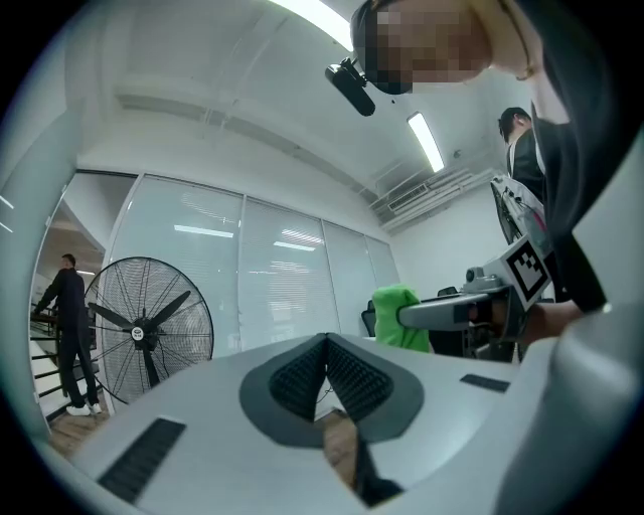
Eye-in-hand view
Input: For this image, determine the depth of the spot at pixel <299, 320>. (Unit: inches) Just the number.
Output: 54.0
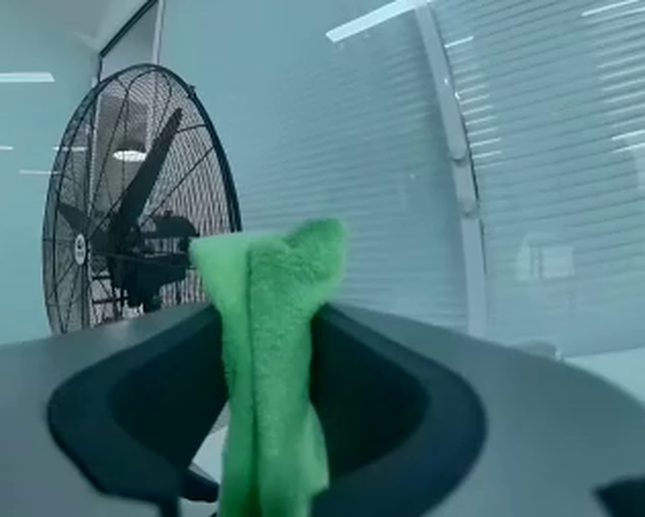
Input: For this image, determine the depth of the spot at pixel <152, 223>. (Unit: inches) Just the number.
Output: 22.2
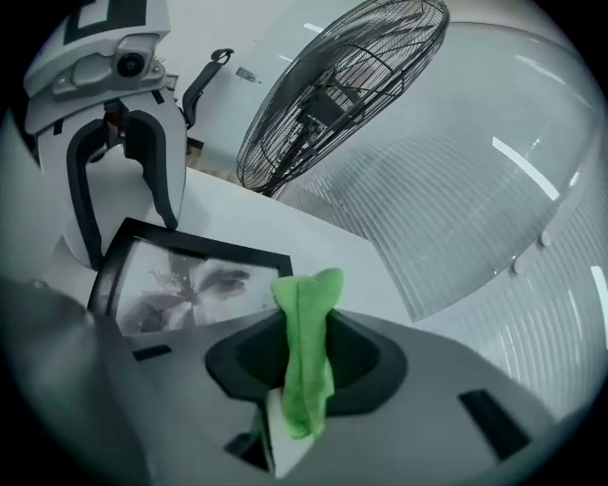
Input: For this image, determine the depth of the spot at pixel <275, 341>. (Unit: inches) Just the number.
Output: 2.9
